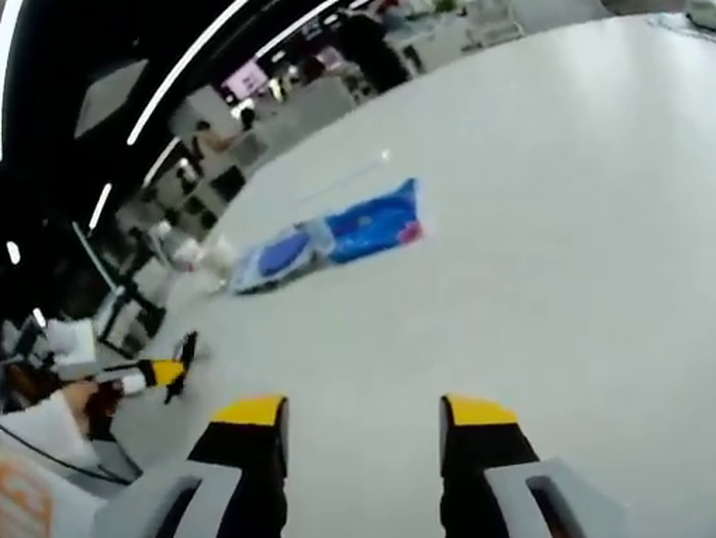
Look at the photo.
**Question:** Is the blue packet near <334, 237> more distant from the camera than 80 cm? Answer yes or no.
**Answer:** No

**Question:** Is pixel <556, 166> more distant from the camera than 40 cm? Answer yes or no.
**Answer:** No

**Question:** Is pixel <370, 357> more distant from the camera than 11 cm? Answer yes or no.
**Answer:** Yes

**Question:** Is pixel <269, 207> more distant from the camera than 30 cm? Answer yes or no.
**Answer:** Yes

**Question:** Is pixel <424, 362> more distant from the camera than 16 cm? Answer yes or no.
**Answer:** Yes

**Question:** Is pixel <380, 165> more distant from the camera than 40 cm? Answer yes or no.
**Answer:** Yes

